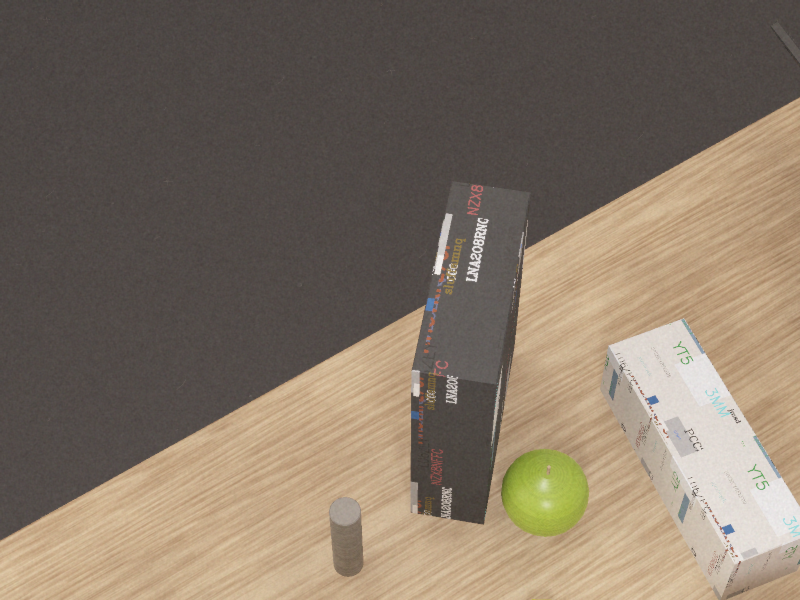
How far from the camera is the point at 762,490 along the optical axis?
1.180 metres

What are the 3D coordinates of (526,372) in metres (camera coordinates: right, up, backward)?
(0.104, -0.060, -1.318)

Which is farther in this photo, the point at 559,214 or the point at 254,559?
the point at 559,214

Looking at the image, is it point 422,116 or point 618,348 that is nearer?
point 618,348

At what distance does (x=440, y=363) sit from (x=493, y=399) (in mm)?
44

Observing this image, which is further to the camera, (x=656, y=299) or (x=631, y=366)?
(x=656, y=299)

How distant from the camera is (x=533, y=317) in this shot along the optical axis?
4.426 feet

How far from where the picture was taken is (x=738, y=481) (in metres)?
1.185

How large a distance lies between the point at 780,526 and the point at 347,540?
1.035 feet

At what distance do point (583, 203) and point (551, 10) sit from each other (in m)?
0.383

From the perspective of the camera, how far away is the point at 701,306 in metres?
1.355

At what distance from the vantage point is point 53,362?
2.145 metres

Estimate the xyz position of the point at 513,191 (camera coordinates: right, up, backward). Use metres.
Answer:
(0.082, 0.079, -1.158)

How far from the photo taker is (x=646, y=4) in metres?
2.517

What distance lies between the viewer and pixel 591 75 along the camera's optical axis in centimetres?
243.3

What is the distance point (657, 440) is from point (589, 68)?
131.0 centimetres

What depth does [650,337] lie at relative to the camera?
1256 mm
